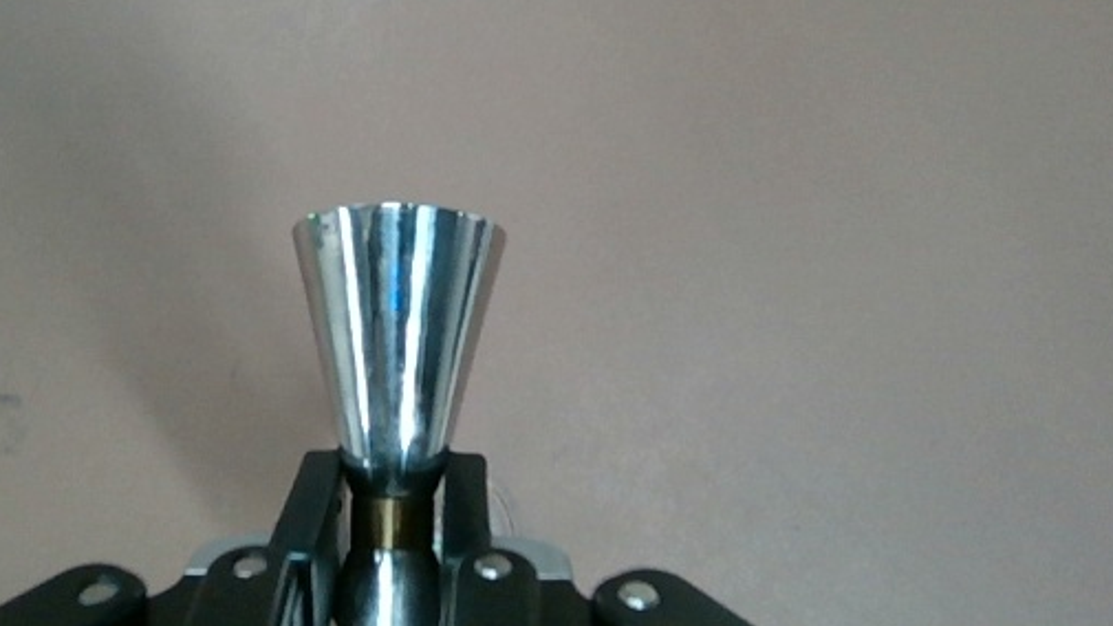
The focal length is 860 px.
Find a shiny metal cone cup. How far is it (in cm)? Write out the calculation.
Position in the image: (397, 272)
Edge pixels: (390, 203), (445, 448)
Span in the image = sqrt((445 - 390)^2 + (448 - 203)^2) = 251 px
Physical span: about 4.3 cm
Distance = focal length * physical span / span in the image = 860 * 4.3 / 251 = 14.7 cm
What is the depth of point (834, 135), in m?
0.379
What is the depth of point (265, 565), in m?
0.119
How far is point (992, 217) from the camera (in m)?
0.379
